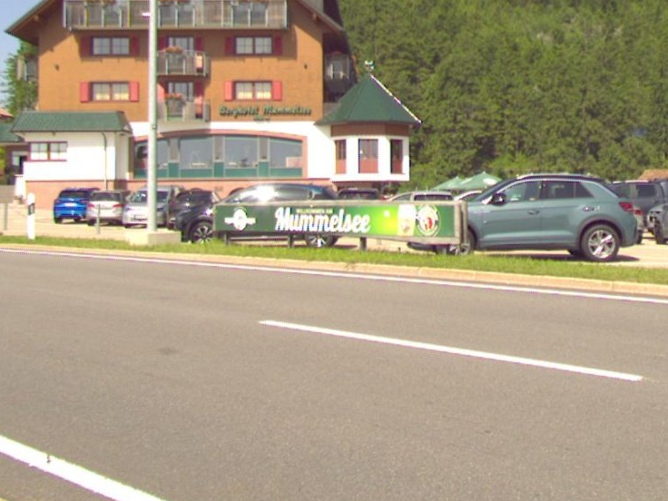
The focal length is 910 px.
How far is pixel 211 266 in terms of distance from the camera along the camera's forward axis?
15398mm

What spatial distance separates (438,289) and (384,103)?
1885 inches

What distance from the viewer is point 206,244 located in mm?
17616

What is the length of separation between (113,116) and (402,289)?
49.5m

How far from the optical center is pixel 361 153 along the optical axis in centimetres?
5743

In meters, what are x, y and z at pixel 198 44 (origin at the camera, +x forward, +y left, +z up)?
(58.84, 8.73, 12.97)

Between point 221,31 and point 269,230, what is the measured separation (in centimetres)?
4422

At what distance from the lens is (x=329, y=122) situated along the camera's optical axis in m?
57.8

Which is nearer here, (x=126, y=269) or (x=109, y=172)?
(x=126, y=269)

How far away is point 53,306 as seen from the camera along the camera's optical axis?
426 inches

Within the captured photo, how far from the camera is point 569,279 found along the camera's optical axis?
10925 mm

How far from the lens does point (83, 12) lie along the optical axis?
189 ft

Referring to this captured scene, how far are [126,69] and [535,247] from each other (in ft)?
158

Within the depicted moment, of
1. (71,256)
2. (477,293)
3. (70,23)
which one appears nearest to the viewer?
(477,293)

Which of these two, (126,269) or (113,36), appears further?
(113,36)

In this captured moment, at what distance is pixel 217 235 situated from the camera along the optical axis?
687 inches

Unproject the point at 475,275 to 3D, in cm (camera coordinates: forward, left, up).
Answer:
(1188, -187, -31)

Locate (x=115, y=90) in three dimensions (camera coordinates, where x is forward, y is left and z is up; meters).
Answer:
(59.97, 14.14, 10.21)

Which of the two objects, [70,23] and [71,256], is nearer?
[71,256]

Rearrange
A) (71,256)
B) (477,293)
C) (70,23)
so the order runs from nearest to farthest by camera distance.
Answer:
(477,293) → (71,256) → (70,23)

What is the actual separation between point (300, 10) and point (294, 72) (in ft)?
13.0

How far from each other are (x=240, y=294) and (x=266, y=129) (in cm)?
4845

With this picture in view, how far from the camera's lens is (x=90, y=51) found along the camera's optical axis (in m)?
59.6
